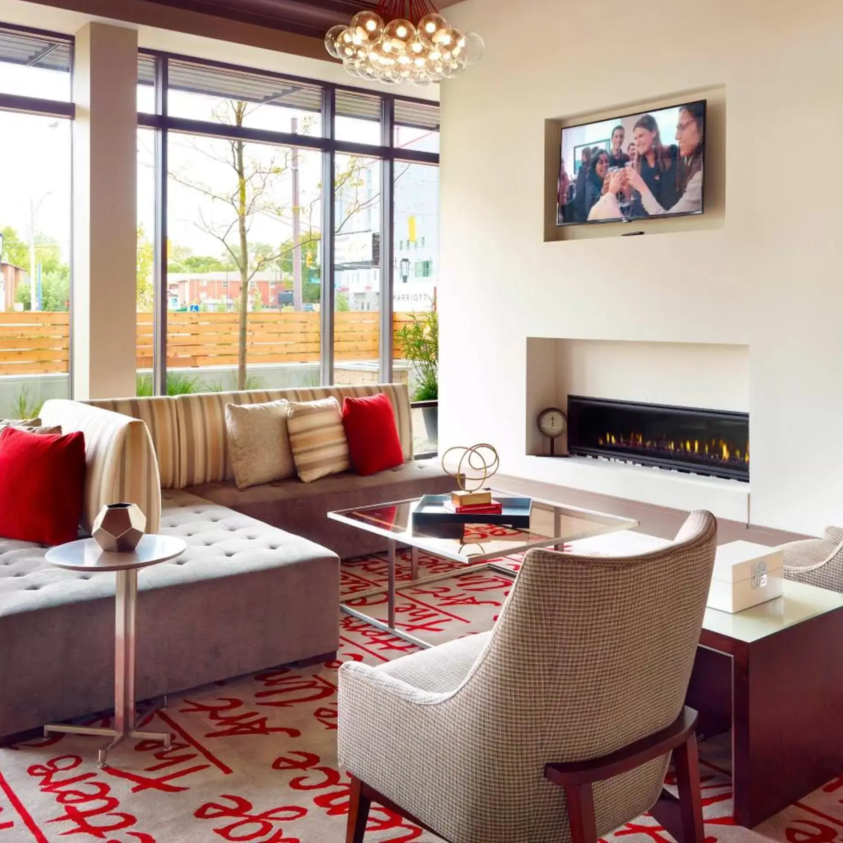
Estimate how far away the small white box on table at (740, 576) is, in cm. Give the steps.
Edges: (712, 576), (783, 576)
True span: about 20.4 cm
Span in pixels = 783 - 712 = 71 px
Focal length: about 960 px
Depth = focal length * true span / span in pixels = 960 * 20.4 / 71 = 275.8 cm
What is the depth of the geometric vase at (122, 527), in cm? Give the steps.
Edges: (92, 527), (145, 527)
True span: about 15.2 cm
Span in pixels = 145 - 92 = 53 px
Depth = focal length * true span / span in pixels = 960 * 15.2 / 53 = 275.3 cm
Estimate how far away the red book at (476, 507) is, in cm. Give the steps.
Edges: (454, 507), (502, 507)
True span: about 20.1 cm
Span in pixels = 502 - 454 = 48 px
Depth = focal length * true span / span in pixels = 960 * 20.1 / 48 = 402.0 cm
